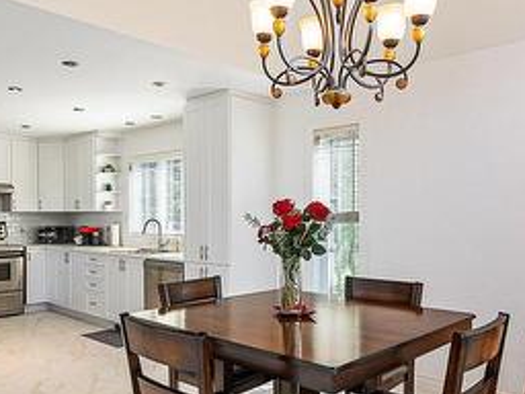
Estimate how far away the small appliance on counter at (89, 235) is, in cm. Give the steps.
Endpoints: (74, 238), (105, 239)
True size ≈ 40.5 cm
Apparent size = √((105 - 74)² + (239 - 238)²) = 31 px
Focal length ≈ 520 px
Distance from the camera = focal length · true size / apparent size = 520 · 40.5 / 31 = 679.4 cm
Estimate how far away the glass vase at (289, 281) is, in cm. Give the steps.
Endpoints: (291, 257), (290, 312)
True size ≈ 23.9 cm
Apparent size = √((291 - 290)² + (312 - 257)²) = 55 px
Distance from the camera = focal length · true size / apparent size = 520 · 23.9 / 55 = 226.0 cm
